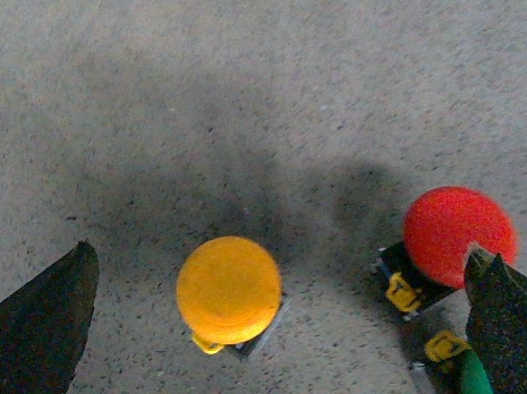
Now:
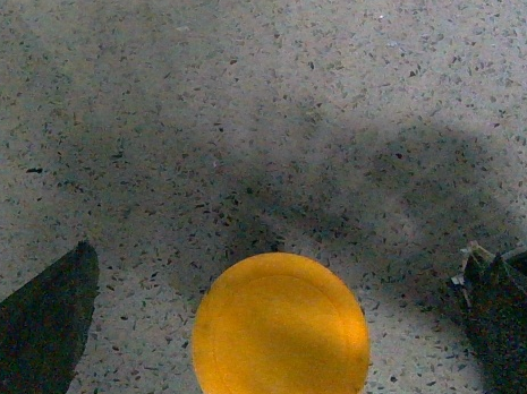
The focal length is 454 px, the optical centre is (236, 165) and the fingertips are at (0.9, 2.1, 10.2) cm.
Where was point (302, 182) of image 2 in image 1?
[262, 211]
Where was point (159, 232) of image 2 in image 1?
[161, 254]
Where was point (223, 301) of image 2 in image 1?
[193, 266]
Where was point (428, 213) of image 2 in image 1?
[355, 225]
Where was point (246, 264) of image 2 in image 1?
[207, 245]
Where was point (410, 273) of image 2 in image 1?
[344, 268]
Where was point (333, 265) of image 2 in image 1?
[288, 267]
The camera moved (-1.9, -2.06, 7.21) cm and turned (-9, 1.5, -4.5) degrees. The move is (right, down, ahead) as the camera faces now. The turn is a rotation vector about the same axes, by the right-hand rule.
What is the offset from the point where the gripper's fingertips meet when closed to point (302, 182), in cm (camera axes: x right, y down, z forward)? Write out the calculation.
Same point in image 1: (262, 211)
Lens distortion: small
Corrected for the turn = (262, 211) rotated by (9, -1.5, 4.5) degrees = (249, 141)
Disparity in x = 249 - 302 = -53 px
Pixels from centre = 249 - 236 = 13 px
Depth = (focal length * move right - pixels from centre * move ahead) / disparity = (454 * (-1.9) - 13 * 7.21) / (-53) = (-862.6 - 93.73) / (-53) = -956.33 / (-53) = 18.0 cm
Right of the camera = (x - centre x) * depth / focal length = (302 - 236) * 18.0 / 454 = 2.6 cm
Down from the camera = (y - centre y) * depth / focal length = (182 - 165) * 18.0 / 454 = 0.7 cm
Offset = (right, down, depth) - fingertips = (2.6, 0.7, 18.0) - (0.9, 2.1, 10.2) = (1.7, -1.4, 7.8) cm
Between the fingers? no
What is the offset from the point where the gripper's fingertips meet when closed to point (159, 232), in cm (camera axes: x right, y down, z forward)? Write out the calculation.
Same point in image 1: (161, 254)
Lens distortion: small
Corrected for the turn = (161, 254) rotated by (9, -1.5, 4.5) degrees = (146, 175)
Disparity in y = 175 - 232 = -57 px
Pixels from centre = 175 - 165 = 10 px
Depth = (focal length * move down - pixels from centre * move ahead) / disparity = (454 * (-2.06) - 10 * 7.21) / (-57) = (-935.24 - 72.1) / (-57) = -1007.34 / (-57) = 17.7 cm
Right of the camera = (x - centre x) * depth / focal length = (159 - 236) * 17.7 / 454 = -3.0 cm
Down from the camera = (y - centre y) * depth / focal length = (232 - 165) * 17.7 / 454 = 2.6 cm
Offset = (right, down, depth) - fingertips = (-3.0, 2.6, 17.7) - (0.9, 2.1, 10.2) = (-3.9, 0.5, 7.5) cm
Between the fingers? no
